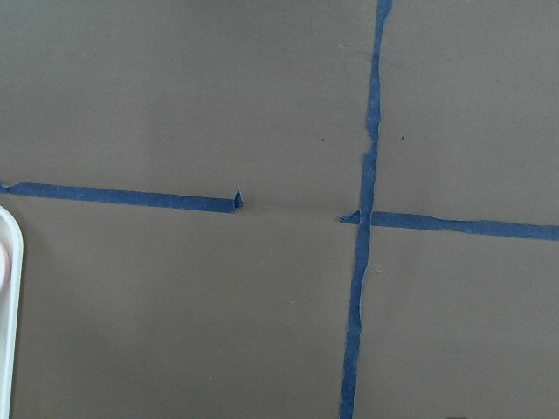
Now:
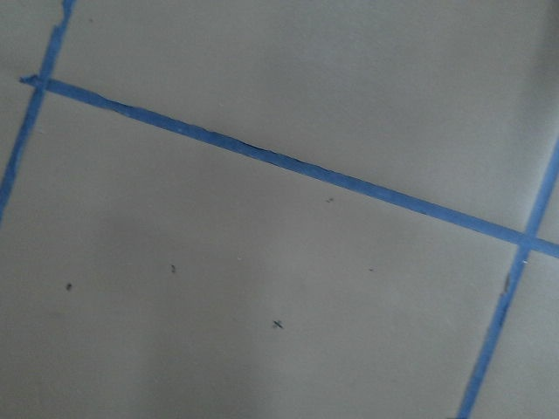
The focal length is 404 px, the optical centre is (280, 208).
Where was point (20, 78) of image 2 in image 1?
[340, 219]
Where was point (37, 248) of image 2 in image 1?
[402, 399]
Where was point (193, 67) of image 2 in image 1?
[531, 161]
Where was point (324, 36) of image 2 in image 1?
out of view
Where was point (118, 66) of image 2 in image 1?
[445, 180]
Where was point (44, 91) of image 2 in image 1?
[370, 226]
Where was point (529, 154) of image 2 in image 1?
out of view
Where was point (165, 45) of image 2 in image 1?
[493, 144]
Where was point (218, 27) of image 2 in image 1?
[549, 109]
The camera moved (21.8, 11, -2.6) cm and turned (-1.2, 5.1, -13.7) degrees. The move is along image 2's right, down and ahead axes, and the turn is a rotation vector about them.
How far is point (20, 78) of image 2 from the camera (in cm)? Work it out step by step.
In image 1: (340, 219)
Lens distortion: small
Without the rotation = (340, 219) rotated by (1.2, -5.1, 13.7) degrees = (301, 220)
Disparity in x = 301 - 20 = 281 px
Pixels from centre = 301 - 280 = 21 px
Depth = (focal length * move right - pixels from centre * move ahead) / disparity = (404 * 21.8 - 21 * (-2.6)) / 281 = (8807.2 - (-54.6)) / 281 = 8861.8 / 281 = 31.5 cm
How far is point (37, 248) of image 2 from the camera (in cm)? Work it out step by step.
In image 1: (402, 399)
Lens distortion: small
Without the rotation = (402, 399) rotated by (1.2, -5.1, 13.7) degrees = (317, 404)
Disparity in x = 317 - 37 = 280 px
Pixels from centre = 317 - 280 = 37 px
Depth = (focal length * move right - pixels from centre * move ahead) / disparity = (404 * 21.8 - 37 * (-2.6)) / 280 = (8807.2 - (-96.2)) / 280 = 8903.4 / 280 = 31.8 cm
